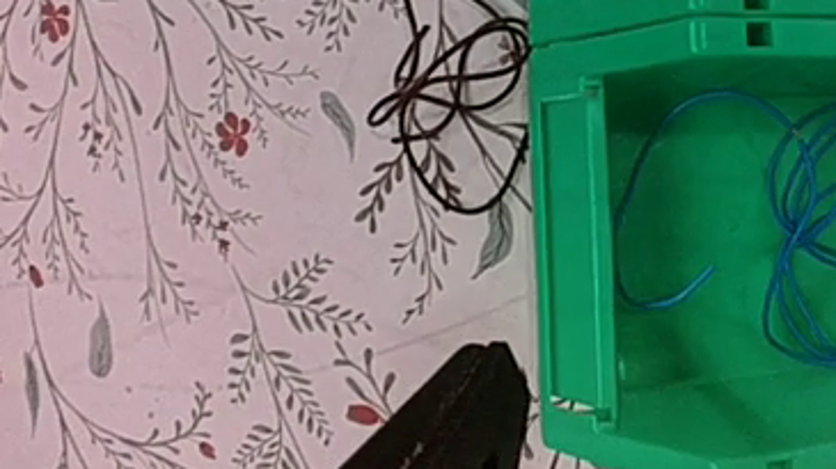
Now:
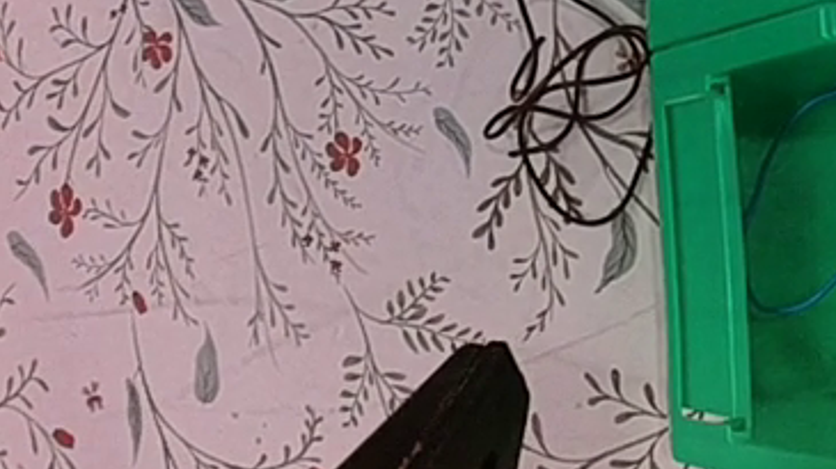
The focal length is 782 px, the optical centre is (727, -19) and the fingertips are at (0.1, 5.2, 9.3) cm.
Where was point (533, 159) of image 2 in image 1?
[414, 147]
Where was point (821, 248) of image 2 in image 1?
[690, 245]
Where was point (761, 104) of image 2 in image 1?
[636, 102]
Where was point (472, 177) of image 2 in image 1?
[356, 161]
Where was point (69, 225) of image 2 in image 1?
out of view
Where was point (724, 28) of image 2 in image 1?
[599, 32]
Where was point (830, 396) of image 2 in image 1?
[695, 390]
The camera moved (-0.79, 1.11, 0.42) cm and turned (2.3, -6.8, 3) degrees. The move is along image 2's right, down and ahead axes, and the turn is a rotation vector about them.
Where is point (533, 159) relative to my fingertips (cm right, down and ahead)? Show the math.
Same point in image 1: (414, 147)
Lens distortion: too large to triangulate
Depth by eye ≈ 24.3 cm
Right of the camera ≈ -6.3 cm
Down from the camera ≈ 5.8 cm
Offset = (right, down, depth) - fingertips = (-6.3, 5.8, 24.3) - (0.1, 5.2, 9.3) = (-6.4, 0.6, 15.0) cm
Is that point where the fingertips would close? no
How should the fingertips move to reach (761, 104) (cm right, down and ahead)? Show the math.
Same point in image 1: (636, 102)
Lens distortion: small
Without the rotation = (636, 102) rotated by (-2.3, 6.8, -3) degrees = (736, 136)
Disparity in y = 136 - 104 = 32 px
Pixels from centre = 136 - (-19) = 155 px
Depth = (focal length × move down - pixels from centre × move ahead) / disparity = (782 × 1.11 - 155 × 0.42) / 32 = (868.02 - 65.1) / 32 = 802.92 / 32 = 25.1 cm
Right of the camera = (x - centre x) × depth / focal length = (761 - 727) × 25.1 / 782 = 1.1 cm
Down from the camera = (y - centre y) × depth / focal length = (104 - (-19)) × 25.1 / 782 = 3.9 cm
Offset = (right, down, depth) - fingertips = (1.1, 3.9, 25.1) - (0.1, 5.2, 9.3) = (1.0, -1.3, 15.8) cm
Is that point where the fingertips would close? no
